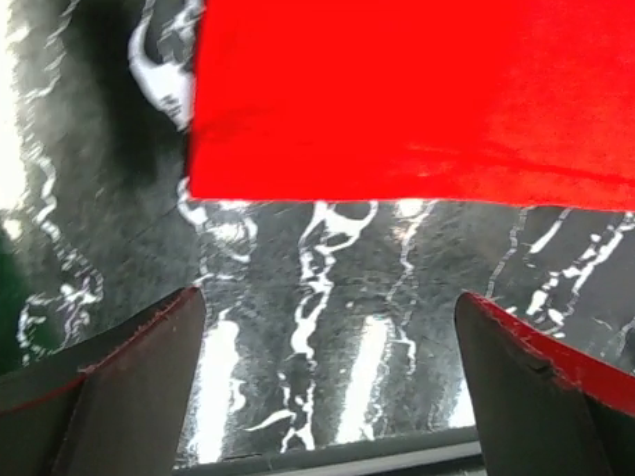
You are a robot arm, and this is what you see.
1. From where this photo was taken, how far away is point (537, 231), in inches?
9.7 inches
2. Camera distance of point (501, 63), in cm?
19.5 centimetres
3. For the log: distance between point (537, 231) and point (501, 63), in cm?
8.7 centimetres
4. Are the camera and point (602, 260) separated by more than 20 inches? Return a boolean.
false
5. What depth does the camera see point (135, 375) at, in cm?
9.9 centimetres
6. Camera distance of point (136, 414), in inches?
3.9 inches
